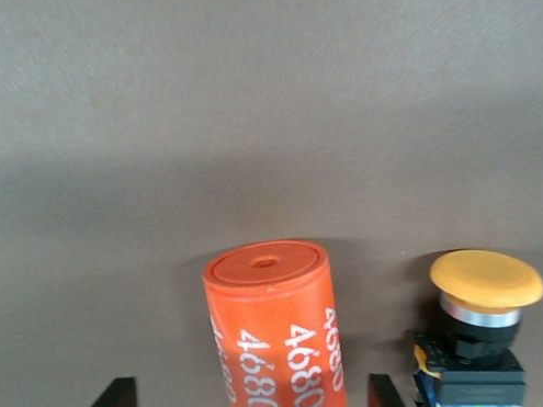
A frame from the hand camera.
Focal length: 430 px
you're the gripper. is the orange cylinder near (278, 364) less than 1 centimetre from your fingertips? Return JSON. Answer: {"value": false}
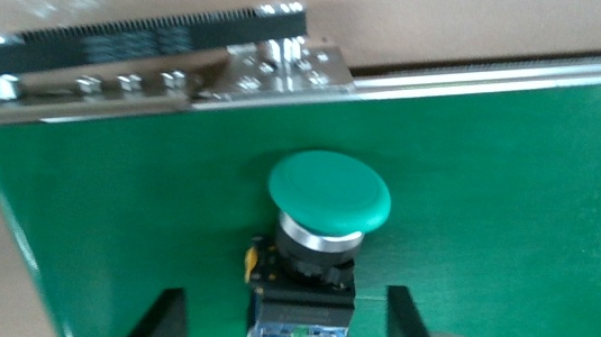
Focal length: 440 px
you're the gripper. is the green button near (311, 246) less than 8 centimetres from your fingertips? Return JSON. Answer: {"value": true}
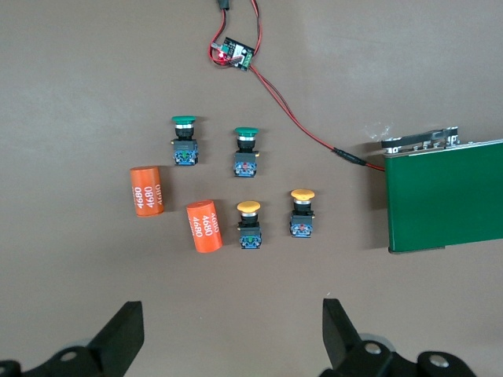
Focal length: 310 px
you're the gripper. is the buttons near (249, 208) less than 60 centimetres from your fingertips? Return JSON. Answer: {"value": true}
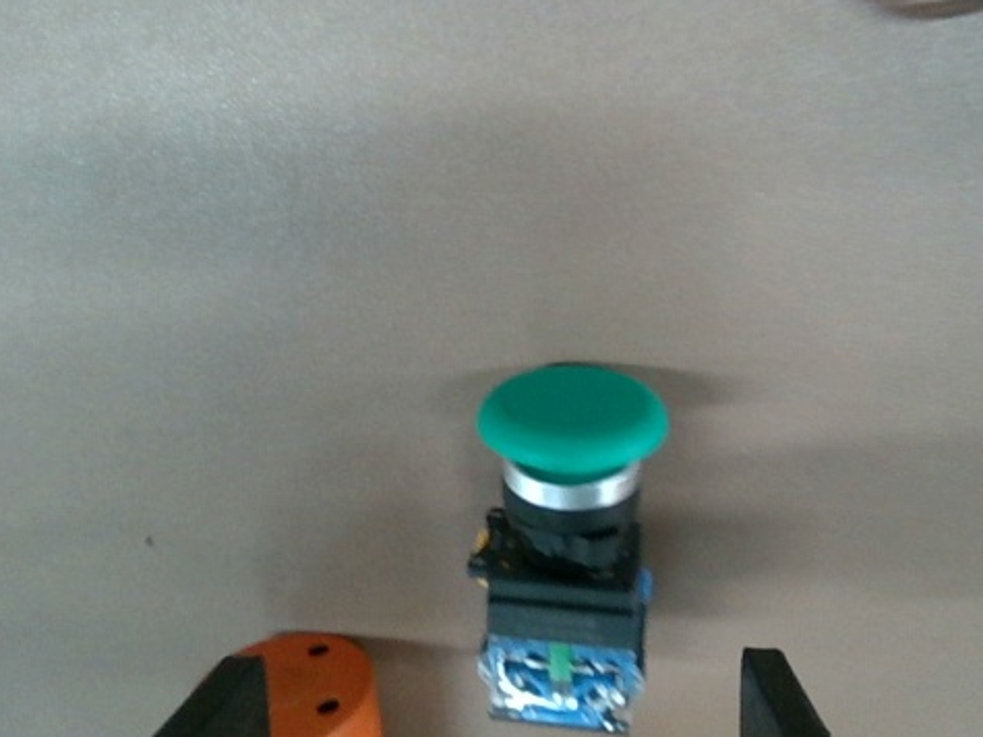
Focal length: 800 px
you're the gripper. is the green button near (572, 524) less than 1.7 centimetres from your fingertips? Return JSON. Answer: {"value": false}
